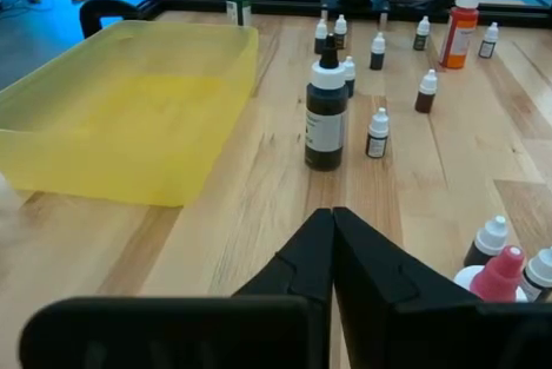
Q: In a left-to-right scan of the image, is the yellow tray at <110, 127> met before or after the midpoint?
Options: before | after
A: before
Q: If the left half of the photo were blacked out, could you still see the part of the yellow tray at <110, 127>?
Options: yes | no
A: no
Q: Suppose a half-photo thumbnail must include the red cap at <497, 281>. Which half, left or right, should it show?
Options: left | right
A: right
